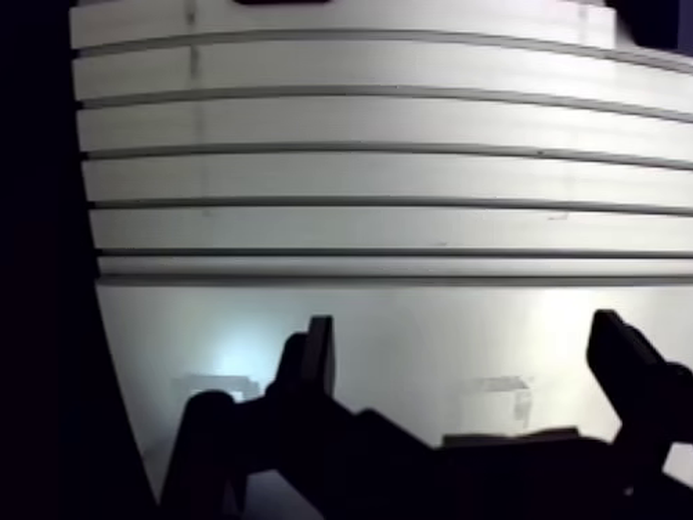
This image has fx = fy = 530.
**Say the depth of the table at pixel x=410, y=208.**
The depth is 0.481 m.

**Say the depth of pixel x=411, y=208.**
The depth is 0.481 m.

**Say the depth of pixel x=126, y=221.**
The depth is 0.487 m.

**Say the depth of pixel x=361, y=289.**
The depth is 0.500 m.

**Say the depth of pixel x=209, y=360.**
The depth is 0.531 m.

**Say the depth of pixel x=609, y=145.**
The depth is 0.453 m.

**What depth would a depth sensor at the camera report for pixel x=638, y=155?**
It's roughly 0.456 m from the lens.

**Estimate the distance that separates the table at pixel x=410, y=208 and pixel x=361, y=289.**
Estimated: 0.089 m.

